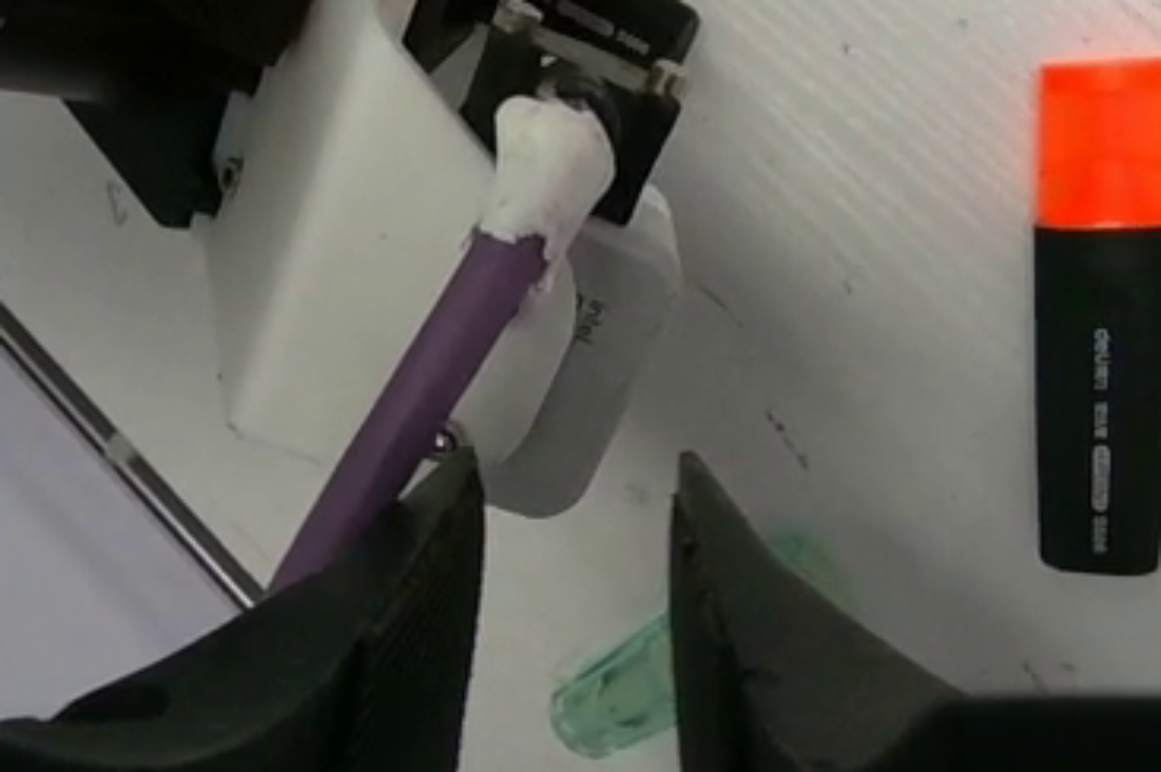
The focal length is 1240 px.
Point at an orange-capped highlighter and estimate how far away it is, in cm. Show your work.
Pixel: (1108, 194)
Opposite edges: (1107, 64), (1107, 574)
Apparent span = 574 − 64 = 510 px
Real span ≈ 10.3 cm
Depth = focal length × real span ÷ apparent span = 1240 × 10.3 ÷ 510 = 25.0 cm
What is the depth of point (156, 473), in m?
0.359
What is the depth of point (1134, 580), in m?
0.264
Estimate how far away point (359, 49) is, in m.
0.145
